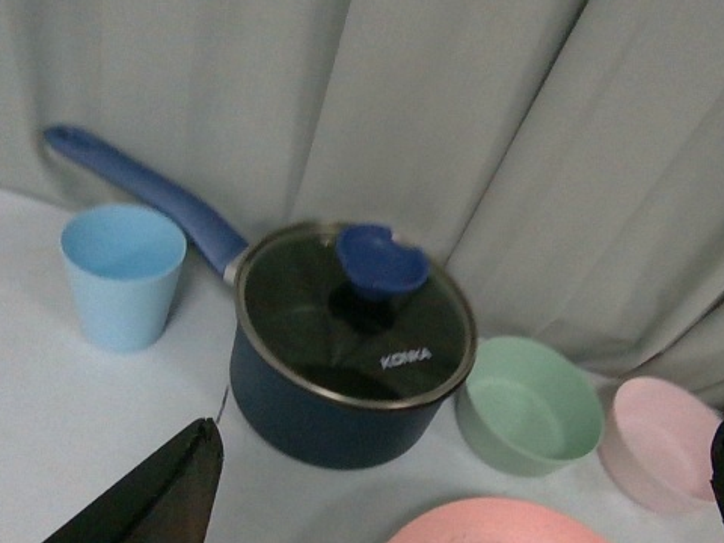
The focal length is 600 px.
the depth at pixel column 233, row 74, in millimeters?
Somewhere near 394 millimeters.
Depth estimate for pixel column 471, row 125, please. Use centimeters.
Roughly 38.7 centimeters from the viewpoint.
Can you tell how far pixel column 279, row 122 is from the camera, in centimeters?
41.5 centimeters from the camera.
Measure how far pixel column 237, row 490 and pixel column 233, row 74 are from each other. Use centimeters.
Just about 26.5 centimeters.
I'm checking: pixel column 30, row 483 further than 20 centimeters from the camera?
Yes
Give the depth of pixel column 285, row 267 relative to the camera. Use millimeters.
The depth is 409 millimeters.
